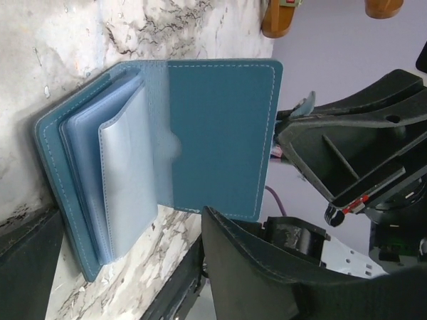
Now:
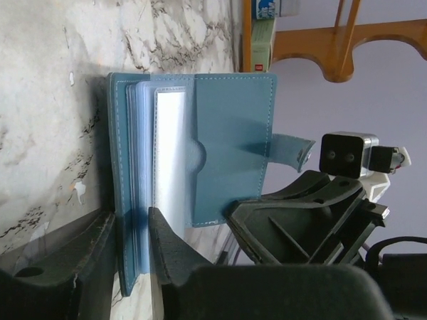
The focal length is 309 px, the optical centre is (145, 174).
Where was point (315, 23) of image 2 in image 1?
out of view
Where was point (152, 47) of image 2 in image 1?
[141, 24]
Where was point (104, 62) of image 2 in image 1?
[82, 63]
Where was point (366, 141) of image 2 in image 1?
hidden
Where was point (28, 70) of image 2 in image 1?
[2, 100]
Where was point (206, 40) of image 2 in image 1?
out of view
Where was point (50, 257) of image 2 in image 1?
on the gripper
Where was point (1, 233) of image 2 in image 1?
out of view
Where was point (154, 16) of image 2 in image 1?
out of view
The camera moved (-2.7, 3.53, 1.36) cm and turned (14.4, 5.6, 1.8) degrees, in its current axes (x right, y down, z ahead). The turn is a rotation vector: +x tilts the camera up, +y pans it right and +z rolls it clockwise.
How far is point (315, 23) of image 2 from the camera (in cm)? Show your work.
Same point in image 1: out of view, so can't triangulate
Depth ≈ 57.2 cm
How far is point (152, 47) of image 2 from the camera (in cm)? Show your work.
Same point in image 1: (141, 24)
Lens distortion: small
Corrected for the turn = (141, 24) rotated by (-14.4, -5.6, -1.8) degrees = (109, 111)
Parallax in y = 111 - 47 = 64 px
Pixels from centre = 111 - 174 = -63 px
Depth = (focal length × move down - pixels from centre × move ahead) / parallax = (309 × 3.53 - (-63) × 1.36) / 64 = (1090.77 - (-85.68)) / 64 = 1176.45 / 64 = 18.4 cm
